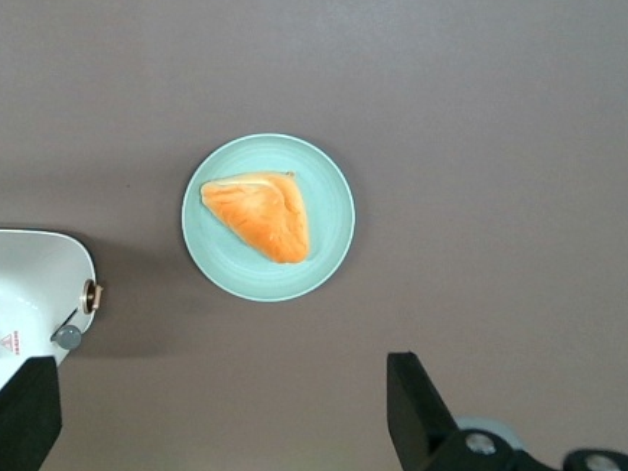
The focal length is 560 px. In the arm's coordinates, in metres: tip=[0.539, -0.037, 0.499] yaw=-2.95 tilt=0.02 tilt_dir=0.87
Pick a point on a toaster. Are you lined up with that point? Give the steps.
Toaster: pixel (31, 281)
Spot straight below the gripper: (264, 143)
Gap right in the picture ≈ -0.227 m
Gap up in the picture ≈ -0.115 m
Picture right, in the arm's axes = (cos(yaw), sin(yaw)) = (cos(-2.95), sin(-2.95)) = (-0.982, -0.190)
Picture up, in the arm's axes = (-sin(yaw), cos(yaw)) = (0.190, -0.982)
Move = gap right × picture right + gap up × picture up = -0.227 × (-0.982, -0.190) + (-0.115) × (0.190, -0.982) = (0.201, 0.156) m
Target = tip + move = (0.539, -0.037) + (0.201, 0.156) = (0.740, 0.119) m
Distance to move = √(0.201² + 0.156²) = 0.254 m
Lined up (within 0.02 m)? 0.254 ≥ 0.02, so no
